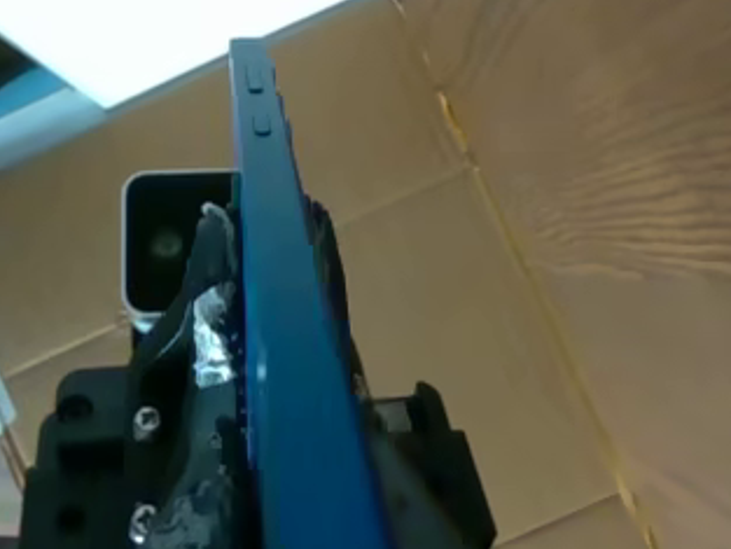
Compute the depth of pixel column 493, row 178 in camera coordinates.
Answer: Its depth is about 792 mm.
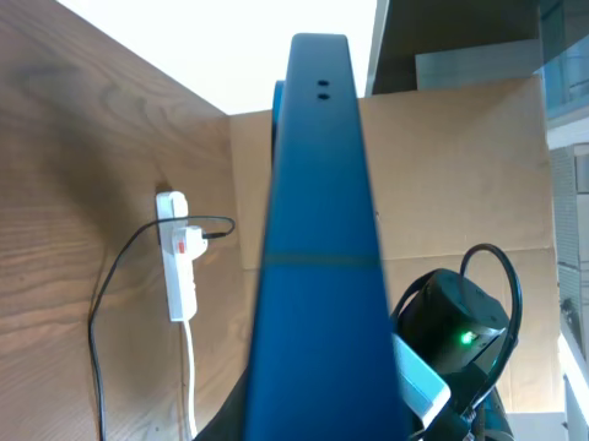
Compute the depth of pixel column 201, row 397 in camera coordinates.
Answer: Its depth is about 712 mm.
